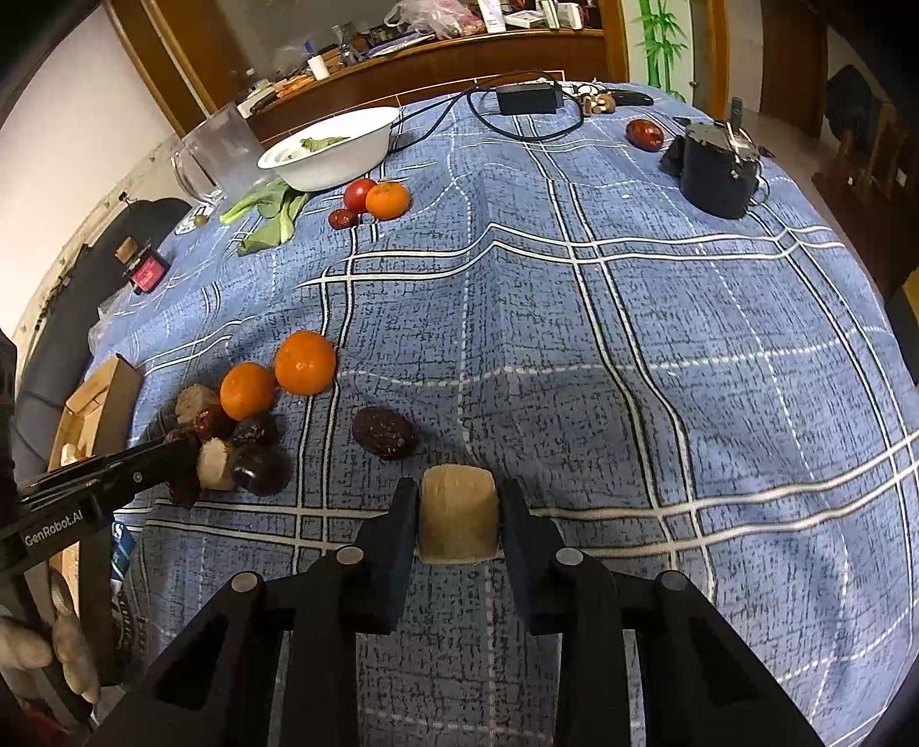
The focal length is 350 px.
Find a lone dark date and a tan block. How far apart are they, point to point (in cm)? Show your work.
Lone dark date: pixel (383, 431), depth ~ 14.1 cm
Tan block: pixel (458, 512), depth ~ 10.5 cm
Difference across the image ~ 3.7 cm
Depth difference = 14.1 - 10.5 = 3.6 cm
Straight-line distance = sqrt(difference across the image**2 + depth difference**2) = sqrt(3.7**2 + 3.6**2) = 5.2 cm
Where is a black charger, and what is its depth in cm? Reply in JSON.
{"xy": [529, 97], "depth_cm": 28.8}
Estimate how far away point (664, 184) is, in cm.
19.4
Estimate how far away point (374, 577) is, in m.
0.07
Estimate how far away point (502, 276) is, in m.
0.16
